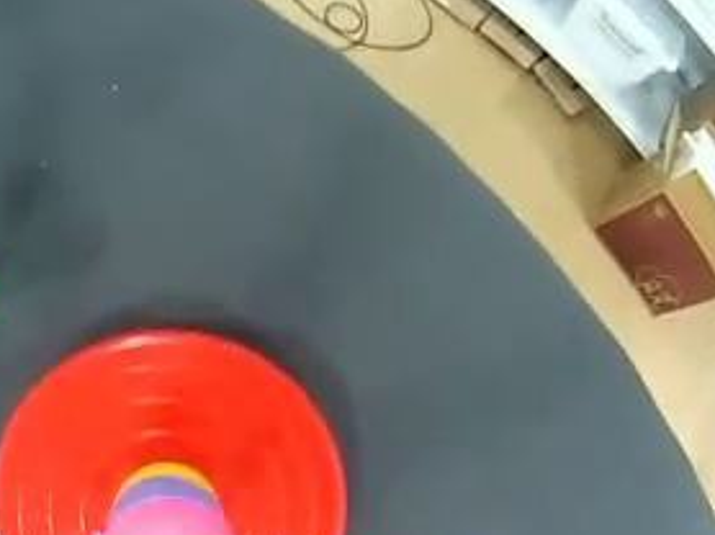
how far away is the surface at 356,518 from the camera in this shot Around 9.9in
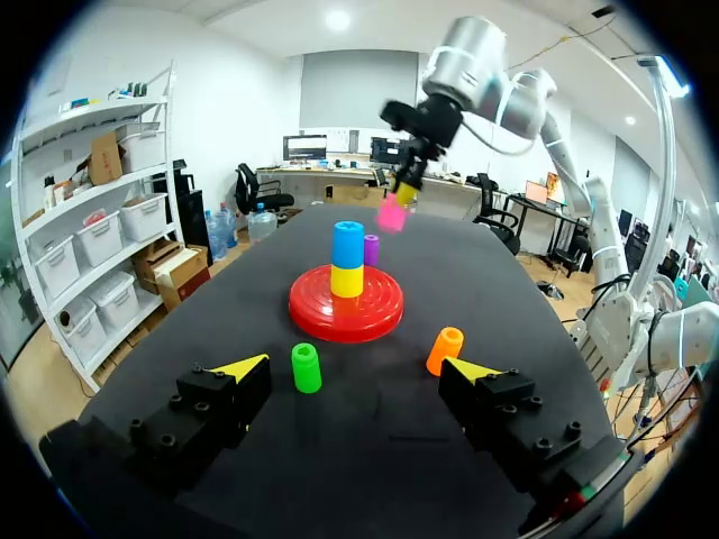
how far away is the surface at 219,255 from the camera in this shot Around 74.9in
